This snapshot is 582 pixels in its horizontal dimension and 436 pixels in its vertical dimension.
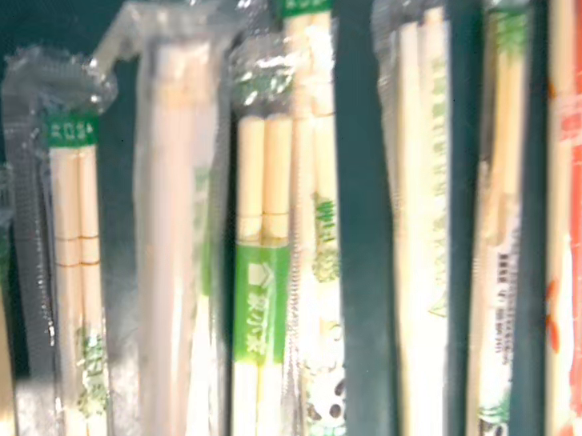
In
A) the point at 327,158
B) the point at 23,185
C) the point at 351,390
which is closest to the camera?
the point at 23,185

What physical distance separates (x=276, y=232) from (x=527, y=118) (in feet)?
0.23

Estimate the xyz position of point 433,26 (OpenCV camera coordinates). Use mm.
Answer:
(29, -40, 128)

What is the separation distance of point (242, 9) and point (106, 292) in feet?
0.20

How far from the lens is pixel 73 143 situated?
99 millimetres

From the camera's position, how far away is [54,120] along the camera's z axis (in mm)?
97

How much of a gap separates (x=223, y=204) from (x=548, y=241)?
0.09 metres

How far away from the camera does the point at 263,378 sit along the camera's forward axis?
0.434ft

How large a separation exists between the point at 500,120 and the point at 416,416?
2.97 inches

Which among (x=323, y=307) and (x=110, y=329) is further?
(x=323, y=307)

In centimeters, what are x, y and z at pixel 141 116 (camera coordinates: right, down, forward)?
(-3.1, -1.9, 10.5)

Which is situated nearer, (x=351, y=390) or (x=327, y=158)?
(x=327, y=158)

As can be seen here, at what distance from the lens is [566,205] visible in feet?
0.53

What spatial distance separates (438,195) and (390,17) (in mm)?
41

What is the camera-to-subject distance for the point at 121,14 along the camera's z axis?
0.10 metres

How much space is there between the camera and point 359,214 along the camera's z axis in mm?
136

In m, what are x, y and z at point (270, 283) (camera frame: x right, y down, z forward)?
(-0.006, 0.014, 0.124)

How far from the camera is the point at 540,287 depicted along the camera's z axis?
17.0 centimetres

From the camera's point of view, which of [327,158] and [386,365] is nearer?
[327,158]

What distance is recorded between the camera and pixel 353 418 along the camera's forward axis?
0.502ft

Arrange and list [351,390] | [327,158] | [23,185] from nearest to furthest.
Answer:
[23,185]
[327,158]
[351,390]

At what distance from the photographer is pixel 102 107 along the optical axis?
0.10 m
